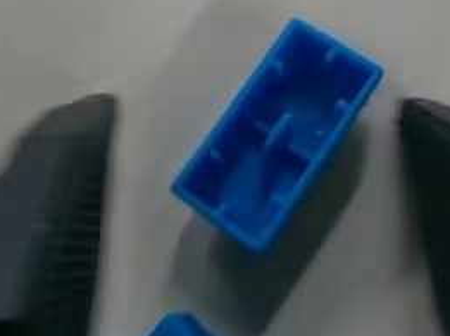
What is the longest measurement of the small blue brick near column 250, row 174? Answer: 33 mm
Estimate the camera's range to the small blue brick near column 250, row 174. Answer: 104 mm
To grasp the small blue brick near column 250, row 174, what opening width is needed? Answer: 16 mm
